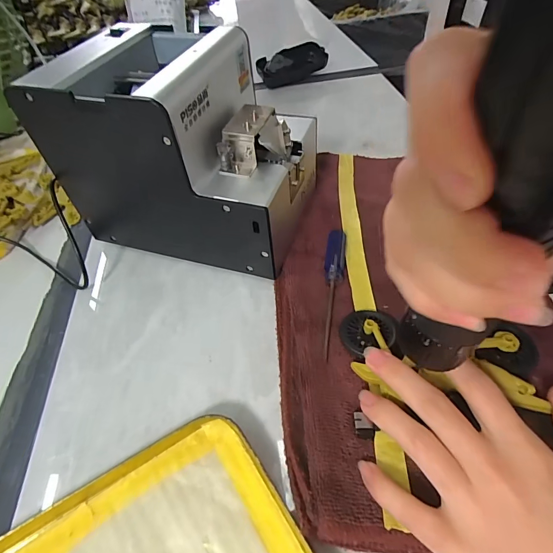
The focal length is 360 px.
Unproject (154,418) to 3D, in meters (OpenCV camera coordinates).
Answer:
(-0.079, 0.092, 0.234)

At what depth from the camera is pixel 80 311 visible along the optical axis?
0.291 m

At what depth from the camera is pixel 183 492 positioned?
19.9 centimetres

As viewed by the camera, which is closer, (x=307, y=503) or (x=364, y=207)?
(x=307, y=503)

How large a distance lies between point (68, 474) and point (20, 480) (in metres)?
0.029

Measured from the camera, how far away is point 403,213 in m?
0.108

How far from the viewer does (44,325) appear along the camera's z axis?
28.8cm

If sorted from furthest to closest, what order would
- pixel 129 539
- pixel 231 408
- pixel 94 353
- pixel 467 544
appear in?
pixel 94 353
pixel 231 408
pixel 129 539
pixel 467 544

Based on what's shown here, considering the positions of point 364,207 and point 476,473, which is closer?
point 476,473

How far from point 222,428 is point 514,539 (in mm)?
151

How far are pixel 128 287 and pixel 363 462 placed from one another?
0.225m

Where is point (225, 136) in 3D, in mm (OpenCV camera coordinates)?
(-37, -100, 258)

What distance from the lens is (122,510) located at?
0.195 m

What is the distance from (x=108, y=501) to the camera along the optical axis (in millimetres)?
198

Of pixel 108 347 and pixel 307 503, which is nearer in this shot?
pixel 307 503

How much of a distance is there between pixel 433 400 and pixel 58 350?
261 millimetres

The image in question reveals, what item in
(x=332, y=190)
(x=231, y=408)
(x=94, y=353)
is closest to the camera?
(x=231, y=408)

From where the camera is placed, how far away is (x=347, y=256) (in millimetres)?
297

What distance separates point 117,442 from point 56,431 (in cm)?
4.2

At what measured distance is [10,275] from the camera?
335mm

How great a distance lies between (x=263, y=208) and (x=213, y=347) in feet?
0.352

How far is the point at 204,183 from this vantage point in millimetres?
255

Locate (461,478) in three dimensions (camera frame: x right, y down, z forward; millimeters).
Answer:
(86, 94, 168)
